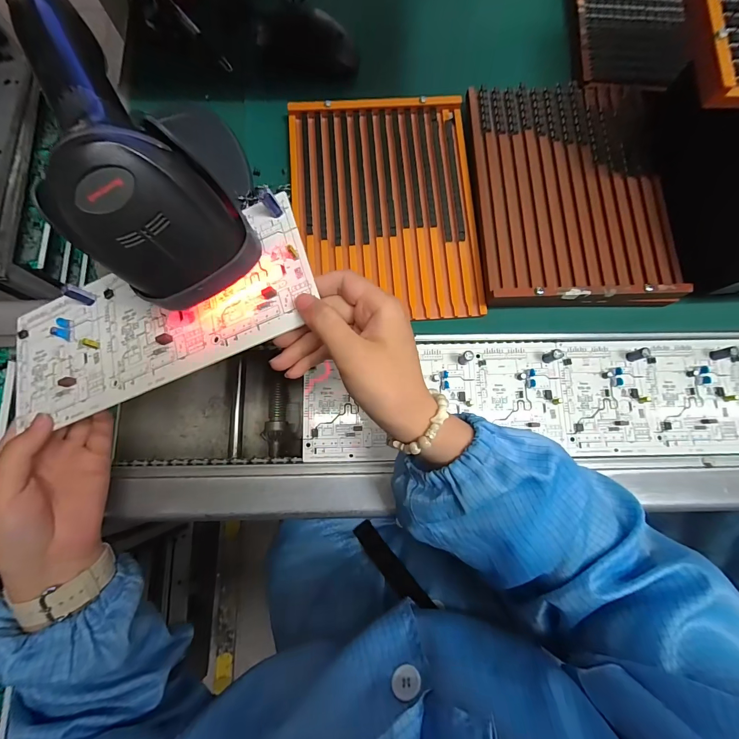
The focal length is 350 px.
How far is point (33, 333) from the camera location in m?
0.29

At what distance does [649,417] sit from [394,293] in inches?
10.93

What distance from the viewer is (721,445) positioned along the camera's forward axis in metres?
0.34

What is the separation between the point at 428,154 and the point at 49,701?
1.805 ft

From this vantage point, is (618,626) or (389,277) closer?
(618,626)

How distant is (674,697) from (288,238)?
0.35 m

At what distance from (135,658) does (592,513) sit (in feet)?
1.19

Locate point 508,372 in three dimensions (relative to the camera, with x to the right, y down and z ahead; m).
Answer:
(0.140, 0.003, 0.353)

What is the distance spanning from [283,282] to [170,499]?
0.746 feet

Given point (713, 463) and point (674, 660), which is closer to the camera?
point (674, 660)

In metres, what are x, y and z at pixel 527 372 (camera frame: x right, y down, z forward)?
(0.156, 0.003, 0.349)

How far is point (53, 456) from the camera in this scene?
27.4cm

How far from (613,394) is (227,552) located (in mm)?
1042

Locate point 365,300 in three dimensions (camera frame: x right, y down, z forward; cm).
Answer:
(-0.3, -4.5, 23.0)

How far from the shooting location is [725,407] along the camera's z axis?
34.8 cm

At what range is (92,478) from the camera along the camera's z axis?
0.904 feet

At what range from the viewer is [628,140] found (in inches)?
14.15

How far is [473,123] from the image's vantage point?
1.188 feet

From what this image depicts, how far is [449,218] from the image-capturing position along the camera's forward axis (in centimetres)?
35.3

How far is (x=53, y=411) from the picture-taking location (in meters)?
0.26

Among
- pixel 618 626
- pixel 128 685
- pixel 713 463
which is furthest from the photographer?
pixel 713 463

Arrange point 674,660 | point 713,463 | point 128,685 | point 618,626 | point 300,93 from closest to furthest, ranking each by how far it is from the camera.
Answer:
1. point 674,660
2. point 618,626
3. point 128,685
4. point 713,463
5. point 300,93

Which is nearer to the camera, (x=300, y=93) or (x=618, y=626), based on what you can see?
(x=618, y=626)
